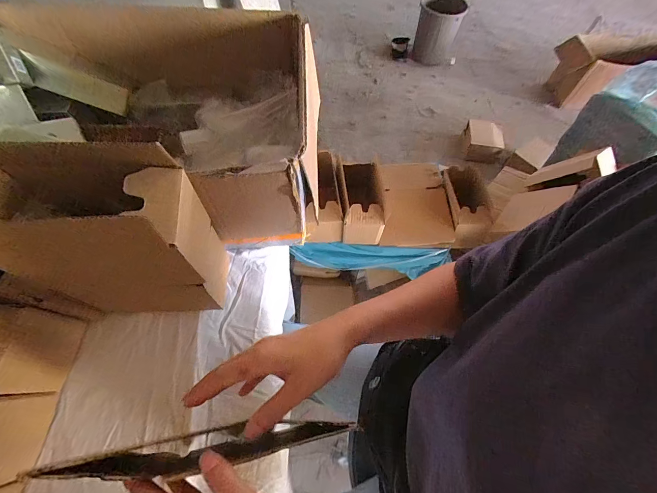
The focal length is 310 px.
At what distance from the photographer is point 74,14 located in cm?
51.5

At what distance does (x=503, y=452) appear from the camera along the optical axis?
0.648 ft

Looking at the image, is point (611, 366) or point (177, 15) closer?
point (611, 366)

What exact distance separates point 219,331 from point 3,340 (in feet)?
0.782

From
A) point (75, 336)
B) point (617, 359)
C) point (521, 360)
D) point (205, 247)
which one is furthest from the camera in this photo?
point (75, 336)

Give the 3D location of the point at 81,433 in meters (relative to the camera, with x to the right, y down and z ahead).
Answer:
(-0.321, 0.243, 0.403)

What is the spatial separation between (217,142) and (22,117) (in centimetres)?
28.0

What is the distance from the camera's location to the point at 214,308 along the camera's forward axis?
0.483 m

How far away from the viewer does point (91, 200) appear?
1.112 ft

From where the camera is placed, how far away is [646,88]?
0.925m

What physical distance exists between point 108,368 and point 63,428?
7.9 cm

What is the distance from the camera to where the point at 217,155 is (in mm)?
558

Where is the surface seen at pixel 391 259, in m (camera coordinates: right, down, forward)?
(0.171, 0.035, 0.843)

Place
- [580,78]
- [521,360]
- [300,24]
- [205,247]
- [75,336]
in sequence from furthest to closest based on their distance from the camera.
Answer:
1. [580,78]
2. [300,24]
3. [75,336]
4. [205,247]
5. [521,360]

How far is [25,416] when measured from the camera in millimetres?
375

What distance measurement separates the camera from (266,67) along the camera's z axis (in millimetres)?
577

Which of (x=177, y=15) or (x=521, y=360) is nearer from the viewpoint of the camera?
(x=521, y=360)

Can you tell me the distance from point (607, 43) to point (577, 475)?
2.527m

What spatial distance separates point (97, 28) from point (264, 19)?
294 millimetres

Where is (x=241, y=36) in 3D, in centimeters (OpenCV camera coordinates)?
(-15.0, -36.0, 52.9)

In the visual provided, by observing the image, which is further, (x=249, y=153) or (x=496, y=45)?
(x=496, y=45)

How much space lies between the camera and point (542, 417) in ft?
0.612

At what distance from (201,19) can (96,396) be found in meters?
0.599
